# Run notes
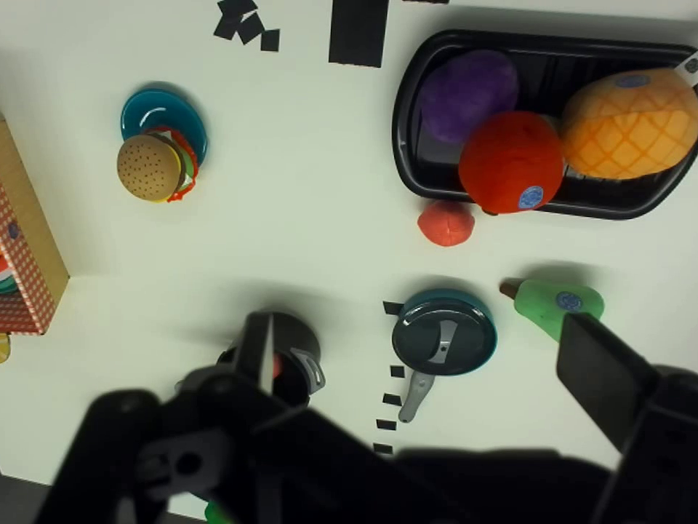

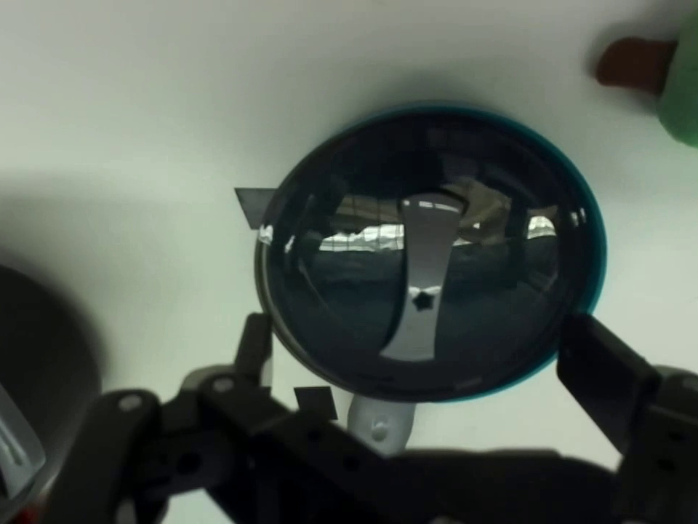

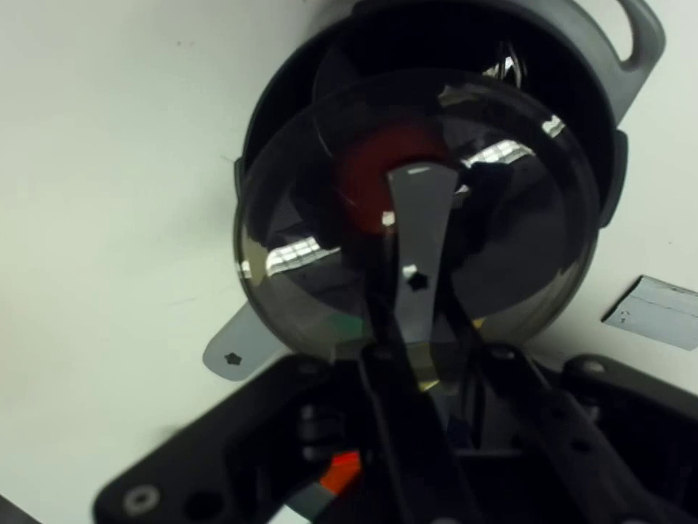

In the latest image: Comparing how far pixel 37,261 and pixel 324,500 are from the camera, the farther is pixel 324,500.
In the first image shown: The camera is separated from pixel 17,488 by 148.8cm.
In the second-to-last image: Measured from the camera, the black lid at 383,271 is 18.1cm away.
